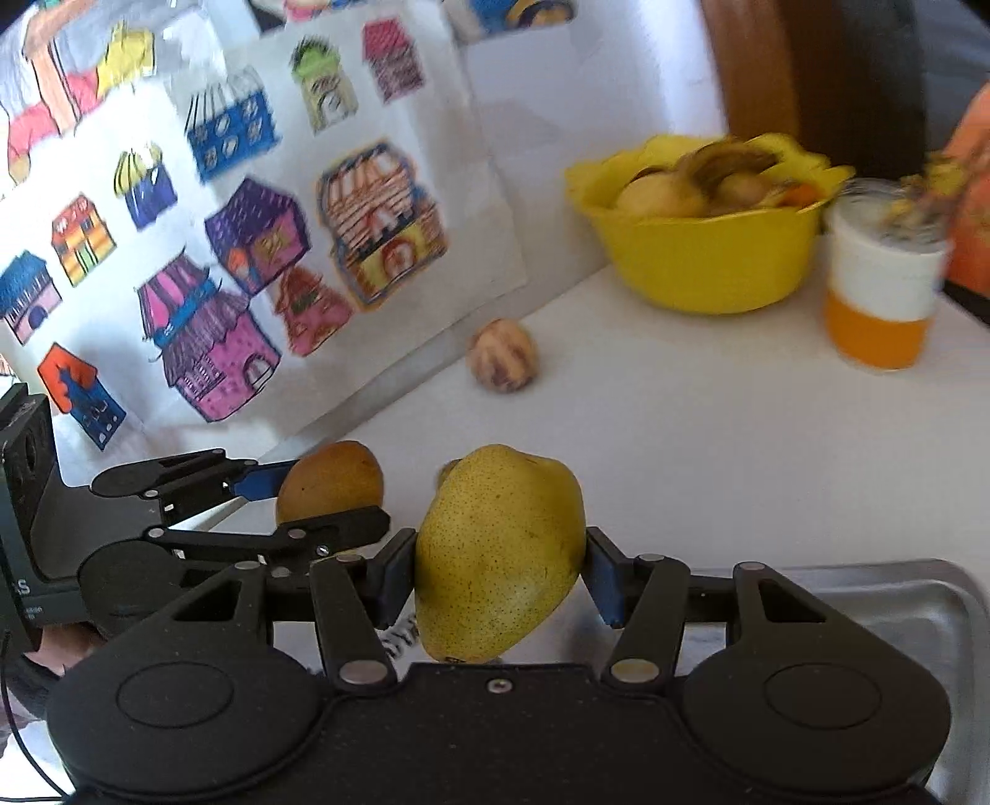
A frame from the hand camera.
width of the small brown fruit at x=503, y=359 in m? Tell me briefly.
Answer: The small brown fruit at x=503, y=359 measures 0.045 metres across.
